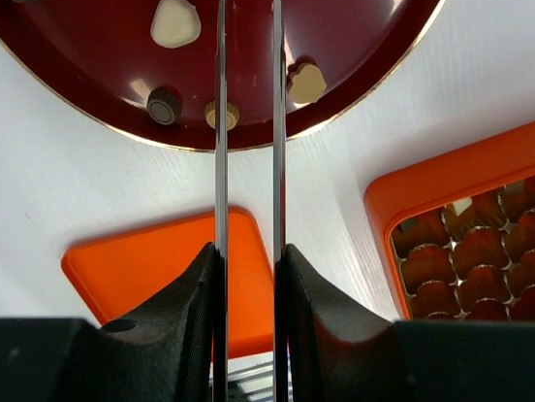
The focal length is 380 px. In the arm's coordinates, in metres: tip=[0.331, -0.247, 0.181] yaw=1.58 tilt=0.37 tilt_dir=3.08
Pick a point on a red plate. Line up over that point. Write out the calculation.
Red plate: at (81, 38)
Going straight down, the gripper lands at: (246, 131)
Gap right in the image: about -0.110 m
Gap up in the image: about 0.063 m
Image right, in the arm's axes = (cos(yaw), sin(yaw)) = (cos(1.58), sin(1.58)) = (-0.009, 1.000)
Image up, in the arm's axes = (-sin(yaw), cos(yaw)) = (-1.000, -0.009)
Move = gap right * image right + gap up * image up = -0.110 * (-0.009, 1.000) + 0.063 * (-1.000, -0.009) = (-0.062, -0.111) m
Target = tip + move = (0.331, -0.247) + (-0.062, -0.111) = (0.269, -0.358) m
Length of the move = sqrt((-0.062)^2 + (-0.111)^2) = 0.127 m
Lined up to begin with (within 0.02 m)? 0.127 >= 0.02, so no
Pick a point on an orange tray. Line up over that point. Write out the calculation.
Orange tray: at (116, 271)
Going straight down, the gripper lands at: (246, 131)
Gap right in the image: about -0.125 m
Gap up in the image: about -0.145 m
Image right, in the arm's axes = (cos(yaw), sin(yaw)) = (cos(1.58), sin(1.58)) = (-0.009, 1.000)
Image up, in the arm's axes = (-sin(yaw), cos(yaw)) = (-1.000, -0.009)
Move = gap right * image right + gap up * image up = -0.125 * (-0.009, 1.000) + (-0.145) * (-1.000, -0.009) = (0.146, -0.124) m
Target = tip + move = (0.331, -0.247) + (0.146, -0.124) = (0.477, -0.371) m
Length of the move = sqrt(0.146^2 + (-0.124)^2) = 0.192 m
Lined up to begin with (within 0.02 m)? 0.192 >= 0.02, so no
